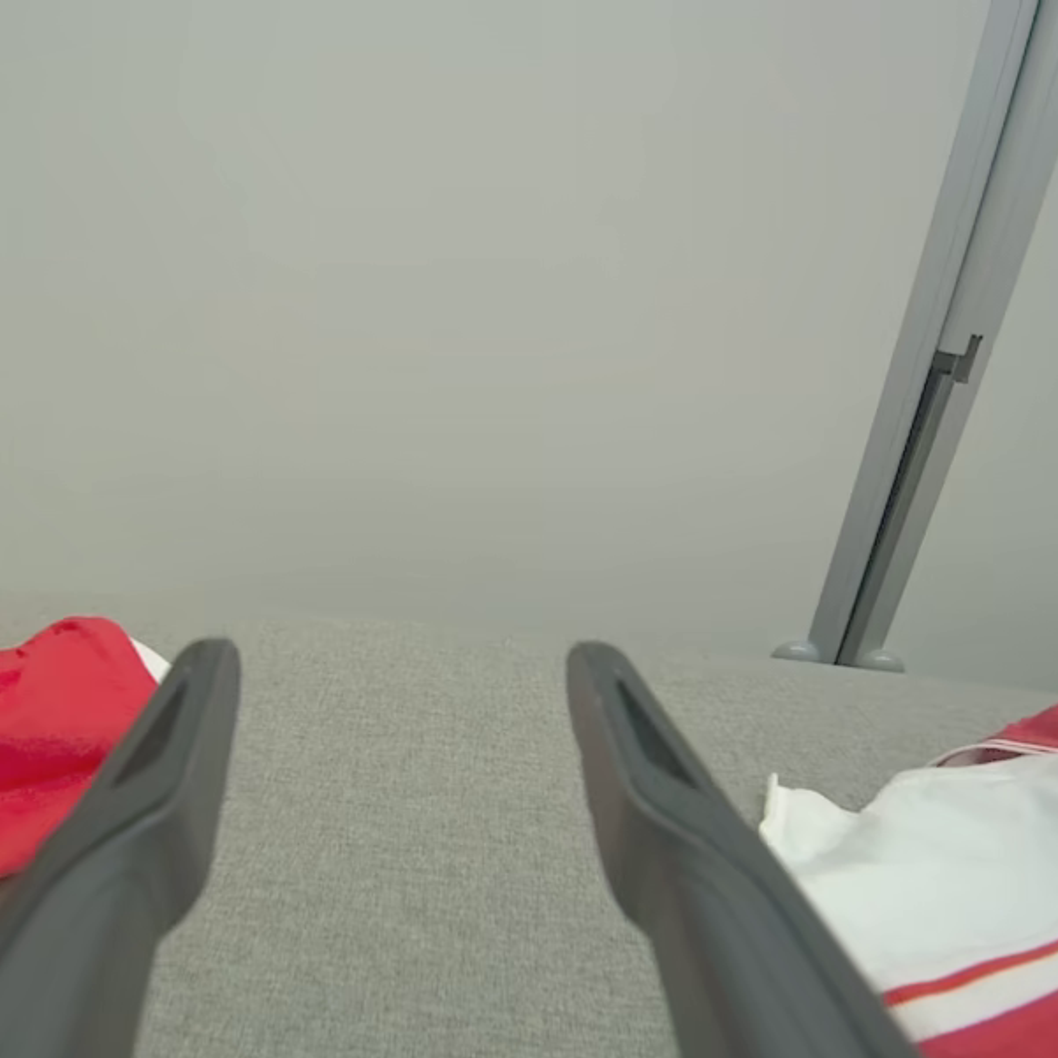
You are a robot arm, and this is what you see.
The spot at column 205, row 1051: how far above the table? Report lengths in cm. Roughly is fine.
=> 0 centimeters.
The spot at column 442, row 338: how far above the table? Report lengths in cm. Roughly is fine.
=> 8 centimeters.
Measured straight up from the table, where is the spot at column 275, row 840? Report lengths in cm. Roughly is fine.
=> 0 centimeters.
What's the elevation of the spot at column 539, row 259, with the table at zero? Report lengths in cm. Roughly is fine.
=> 14 centimeters.
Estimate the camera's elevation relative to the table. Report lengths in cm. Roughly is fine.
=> 21 centimeters.
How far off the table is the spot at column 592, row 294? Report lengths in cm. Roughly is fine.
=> 12 centimeters.
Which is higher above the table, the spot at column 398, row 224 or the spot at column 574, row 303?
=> The spot at column 398, row 224.
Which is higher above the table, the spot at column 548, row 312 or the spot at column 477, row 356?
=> The spot at column 548, row 312.
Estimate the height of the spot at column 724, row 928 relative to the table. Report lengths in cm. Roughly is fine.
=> 15 centimeters.
